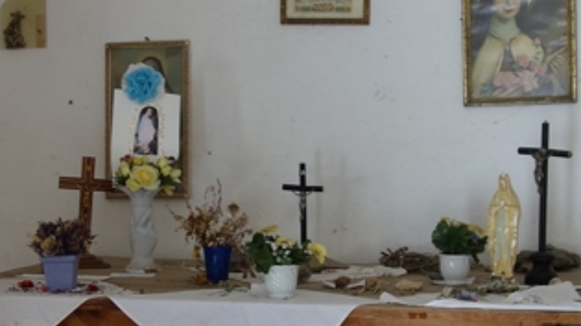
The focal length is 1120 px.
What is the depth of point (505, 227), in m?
3.270
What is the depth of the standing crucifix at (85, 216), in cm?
355.9
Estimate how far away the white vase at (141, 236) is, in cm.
360.9
